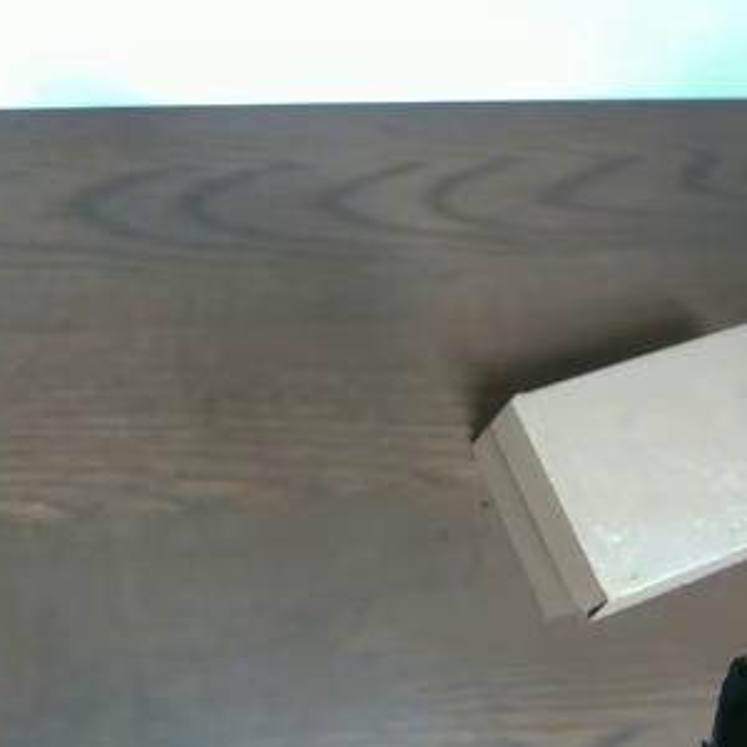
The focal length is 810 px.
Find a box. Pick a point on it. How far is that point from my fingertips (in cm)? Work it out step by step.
Where the fingertips would meet: at (326, 695), depth ~ 9.5 cm
Box: at (663, 466), depth ~ 50.9 cm
Ahead = object depth - fingertip depth = 50.9 - 9.5 = 41.4 cm
Right of the fingertips ~ 20.8 cm
Down from the fingertips ~ 0.3 cm
Distance = sqrt(ahead**2 + right**2 + down**2) = sqrt(41.4**2 + 20.8**2 + 0.3**2) = 46.3 cm
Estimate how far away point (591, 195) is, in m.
0.722
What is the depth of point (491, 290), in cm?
67.0
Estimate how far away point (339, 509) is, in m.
0.582
